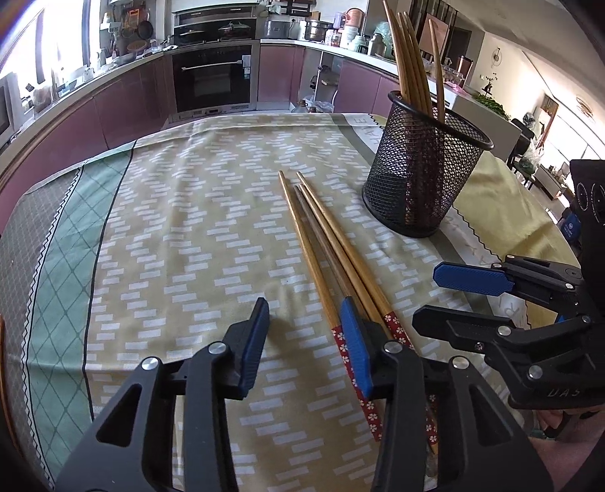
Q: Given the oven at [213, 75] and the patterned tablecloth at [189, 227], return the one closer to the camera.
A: the patterned tablecloth
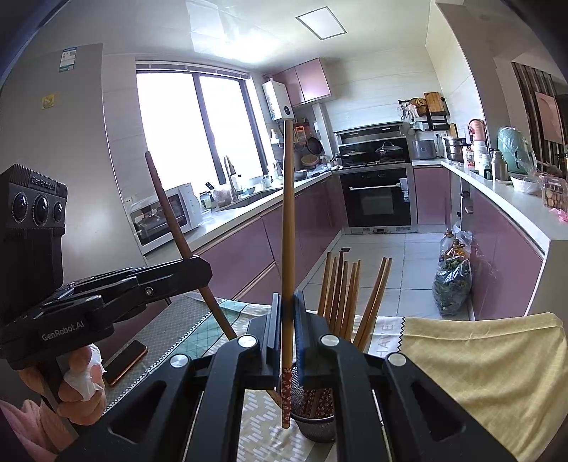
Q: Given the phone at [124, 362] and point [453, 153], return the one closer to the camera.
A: the phone at [124, 362]
